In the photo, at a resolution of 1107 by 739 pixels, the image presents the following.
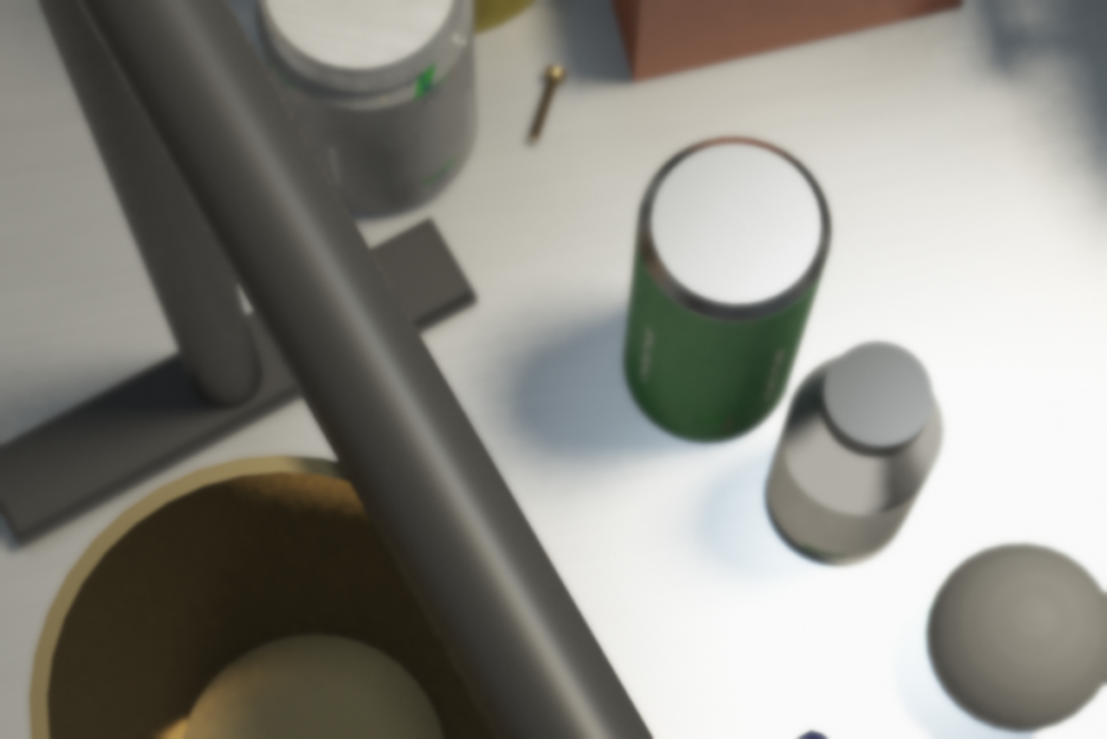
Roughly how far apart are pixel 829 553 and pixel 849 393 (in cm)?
9.9

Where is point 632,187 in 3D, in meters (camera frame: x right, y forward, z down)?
(0.025, 0.922, -0.058)

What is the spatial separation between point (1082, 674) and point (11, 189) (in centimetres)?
36.6

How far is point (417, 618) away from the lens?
52.1 centimetres

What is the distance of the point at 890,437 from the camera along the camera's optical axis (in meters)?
0.778

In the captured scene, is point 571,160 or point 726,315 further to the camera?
point 571,160

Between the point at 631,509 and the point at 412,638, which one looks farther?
the point at 631,509

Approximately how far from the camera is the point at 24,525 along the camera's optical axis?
876mm

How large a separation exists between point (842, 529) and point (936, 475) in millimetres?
69

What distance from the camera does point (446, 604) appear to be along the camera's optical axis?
0.458 meters

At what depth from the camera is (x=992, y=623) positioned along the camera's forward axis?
82.7 cm

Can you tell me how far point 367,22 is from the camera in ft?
2.671

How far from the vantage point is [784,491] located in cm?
84.3

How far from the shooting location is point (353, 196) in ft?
2.953

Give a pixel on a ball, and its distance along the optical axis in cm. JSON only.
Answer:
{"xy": [1019, 636], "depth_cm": 82.4}

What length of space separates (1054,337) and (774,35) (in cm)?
13.0

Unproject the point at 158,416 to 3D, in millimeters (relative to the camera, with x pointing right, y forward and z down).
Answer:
(-121, 887, 14)

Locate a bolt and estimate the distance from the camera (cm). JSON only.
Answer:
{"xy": [546, 101], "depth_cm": 92.4}
